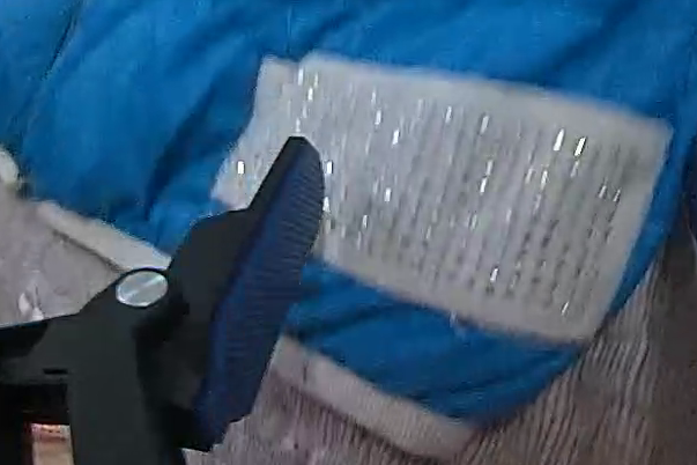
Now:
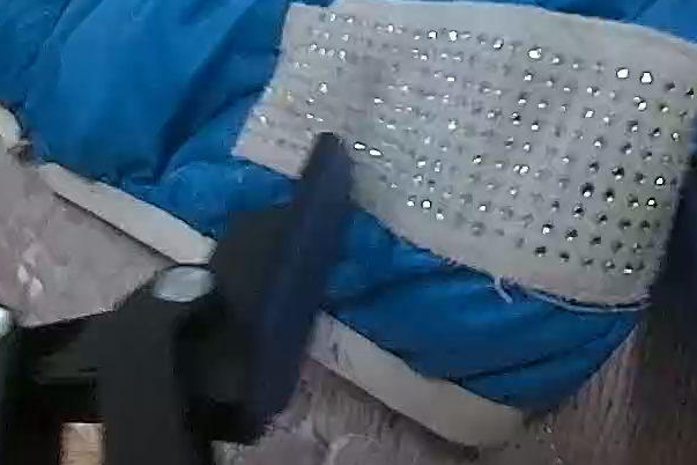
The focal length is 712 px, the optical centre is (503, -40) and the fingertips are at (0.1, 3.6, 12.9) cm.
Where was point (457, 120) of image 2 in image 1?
[412, 175]
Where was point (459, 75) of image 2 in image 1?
[414, 136]
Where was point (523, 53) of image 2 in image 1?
[472, 119]
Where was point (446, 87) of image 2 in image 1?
[402, 145]
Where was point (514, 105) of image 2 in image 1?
[464, 164]
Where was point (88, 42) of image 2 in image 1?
[80, 89]
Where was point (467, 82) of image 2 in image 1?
[421, 142]
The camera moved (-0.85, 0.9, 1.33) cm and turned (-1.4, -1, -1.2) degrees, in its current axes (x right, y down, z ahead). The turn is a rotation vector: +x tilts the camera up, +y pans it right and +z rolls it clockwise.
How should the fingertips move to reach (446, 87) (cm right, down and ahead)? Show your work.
In image 1: (402, 145)
Lens distortion: too large to triangulate
Depth by eye ≈ 11.9 cm
Right of the camera = (x − centre x) × depth / focal length = (446 − 503) × 11.9 / 712 = -1.0 cm
Down from the camera = (y − centre y) × depth / focal length = (87 − (-40)) × 11.9 / 712 = 2.1 cm
From the fingertips = (right, down, depth) − fingertips = (-1.0, 2.1, 11.9) − (0.1, 3.6, 12.9) = (-1.1, -1.5, -1.0) cm
If I closed now, would that point be between the fingertips? maybe
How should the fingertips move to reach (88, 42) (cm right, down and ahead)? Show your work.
In image 1: (80, 89)
Lens distortion: too large to triangulate
Depth by eye ≈ 18.5 cm
Right of the camera ≈ -12.4 cm
Down from the camera ≈ 2.4 cm
From the fingertips = (right, down, depth) − fingertips = (-12.4, 2.4, 18.5) − (0.1, 3.6, 12.9) = (-12.5, -1.2, 5.6) cm
If I closed now, would that point be between the fingertips? no
